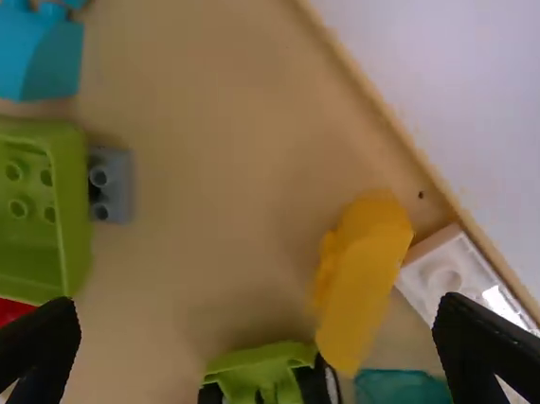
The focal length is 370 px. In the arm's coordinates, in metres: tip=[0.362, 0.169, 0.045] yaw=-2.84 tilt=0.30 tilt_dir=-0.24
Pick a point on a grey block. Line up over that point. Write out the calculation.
Grey block: at (119, 187)
Where the gripper would land: (298, 215)
Error right in the image ≈ -0.077 m
Error up in the image ≈ 0.010 m
Image right, in the arm's axes = (cos(yaw), sin(yaw)) = (cos(-2.84), sin(-2.84)) = (-0.955, -0.297)
Image up, in the arm's axes = (-sin(yaw), cos(yaw)) = (0.297, -0.955)
Move = error right · image right + error up · image up = -0.077 · (-0.955, -0.297) + 0.010 · (0.297, -0.955) = (0.077, 0.013) m
New position = tip + move = (0.362, 0.169) + (0.077, 0.013) = (0.439, 0.182) m
Distance to move = √(0.077² + 0.013²) = 0.078 m
Lined up before moving (within 0.02 m)? 0.078 ≥ 0.02, so no
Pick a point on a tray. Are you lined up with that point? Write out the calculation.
Tray: at (200, 139)
Where the gripper would land: (298, 215)
Error right in the image ≈ -0.041 m
Error up in the image ≈ 0.032 m
Image right, in the arm's axes = (cos(yaw), sin(yaw)) = (cos(-2.84), sin(-2.84)) = (-0.955, -0.297)
Image up, in the arm's axes = (-sin(yaw), cos(yaw)) = (0.297, -0.955)
Move = error right · image right + error up · image up = -0.041 · (-0.955, -0.297) + 0.032 · (0.297, -0.955) = (0.049, -0.018) m
New position = tip + move = (0.362, 0.169) + (0.049, -0.018) = (0.411, 0.151) m
Distance to move = √(0.049² + (-0.018)²) = 0.052 m
Lined up (within 0.02 m)? 0.052 ≥ 0.02, so no
